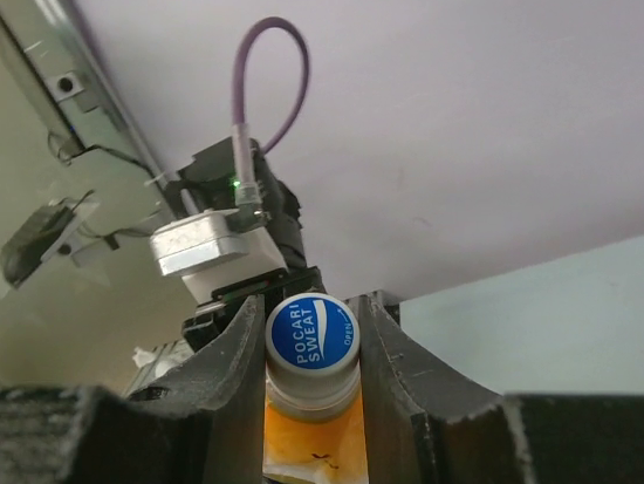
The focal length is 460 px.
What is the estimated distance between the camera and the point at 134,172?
2.722 ft

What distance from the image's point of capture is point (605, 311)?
629 mm

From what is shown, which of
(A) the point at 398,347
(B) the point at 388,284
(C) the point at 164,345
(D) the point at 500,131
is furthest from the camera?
(C) the point at 164,345

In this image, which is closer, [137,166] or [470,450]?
[470,450]

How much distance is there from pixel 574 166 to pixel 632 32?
0.669 ft

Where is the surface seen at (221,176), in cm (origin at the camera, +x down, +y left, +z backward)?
(-4.4, 6.7, -30.6)

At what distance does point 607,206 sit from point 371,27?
1.624 feet

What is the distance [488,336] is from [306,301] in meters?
0.626

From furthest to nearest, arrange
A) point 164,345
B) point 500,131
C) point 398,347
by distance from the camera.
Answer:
point 164,345
point 500,131
point 398,347

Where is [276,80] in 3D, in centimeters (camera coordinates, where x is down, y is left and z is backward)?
(-26.7, 7.4, -76.0)

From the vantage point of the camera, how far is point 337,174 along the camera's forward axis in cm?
82.1

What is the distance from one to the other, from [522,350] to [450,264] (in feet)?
0.867

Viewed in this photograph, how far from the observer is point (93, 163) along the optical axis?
829 millimetres

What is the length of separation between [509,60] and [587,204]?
28.2 centimetres

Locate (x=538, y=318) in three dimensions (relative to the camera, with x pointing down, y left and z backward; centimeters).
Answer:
(11.3, -32.0, -67.3)

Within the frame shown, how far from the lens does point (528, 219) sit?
80.7 cm

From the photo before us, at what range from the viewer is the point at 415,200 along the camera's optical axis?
822mm

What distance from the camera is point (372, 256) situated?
88.5 centimetres

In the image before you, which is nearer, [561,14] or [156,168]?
[561,14]

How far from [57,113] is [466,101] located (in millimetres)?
617

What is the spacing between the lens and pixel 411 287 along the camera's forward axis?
90.5cm

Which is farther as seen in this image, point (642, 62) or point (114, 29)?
point (114, 29)

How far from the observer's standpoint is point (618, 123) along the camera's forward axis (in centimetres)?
71.5
